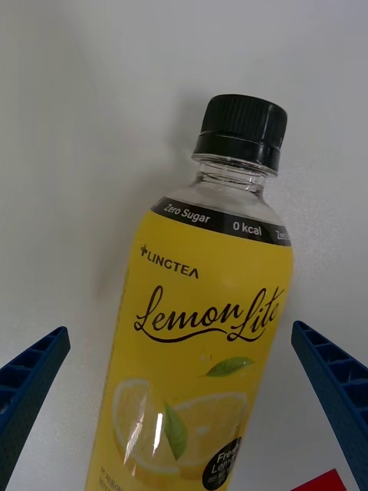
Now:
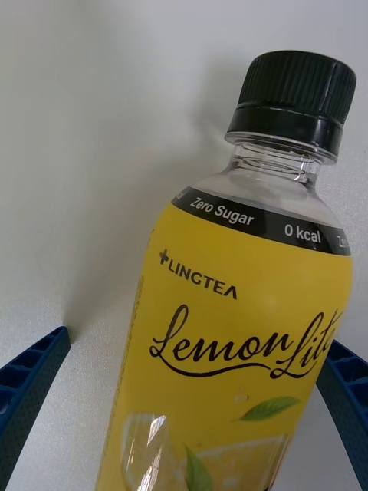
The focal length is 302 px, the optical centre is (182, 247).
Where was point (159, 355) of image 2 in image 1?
[141, 328]
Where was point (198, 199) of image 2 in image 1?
[170, 205]
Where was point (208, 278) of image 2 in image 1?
[176, 264]
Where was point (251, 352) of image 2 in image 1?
[211, 319]
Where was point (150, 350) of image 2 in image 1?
[134, 325]
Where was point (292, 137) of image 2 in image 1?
[240, 157]
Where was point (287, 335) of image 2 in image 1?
[238, 305]
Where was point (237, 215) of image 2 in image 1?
[198, 215]
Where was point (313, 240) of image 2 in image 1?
[255, 233]
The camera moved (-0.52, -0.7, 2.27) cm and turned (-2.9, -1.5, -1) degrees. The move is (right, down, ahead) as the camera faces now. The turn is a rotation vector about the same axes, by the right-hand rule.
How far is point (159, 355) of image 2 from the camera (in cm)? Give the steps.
Match in image 1: (141, 328)
Lens distortion: small
Corrected for the turn = (141, 328) rotated by (2.9, 1.5, 1) degrees = (148, 311)
Parallax in y = 311 - 355 = -44 px
Pixels from centre = 311 - 247 = 64 px
Depth = (focal length * move down - pixels from centre * move ahead) / parallax = (302 * (-0.7) - 64 * 2.27) / (-44) = (-211.4 - 145.28) / (-44) = -356.68 / (-44) = 8.1 cm
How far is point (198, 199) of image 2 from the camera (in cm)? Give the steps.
Match in image 1: (170, 205)
Lens distortion: small
Corrected for the turn = (170, 205) rotated by (2.9, 1.5, 1) degrees = (179, 189)
Parallax in x = 179 - 198 = -19 px
Pixels from centre = 179 - 182 = -3 px
Depth = (focal length * move right - pixels from centre * move ahead) / parallax = (302 * (-0.52) - (-3) * 2.27) / (-19) = (-157.04 - (-6.81)) / (-19) = -150.23 / (-19) = 7.9 cm
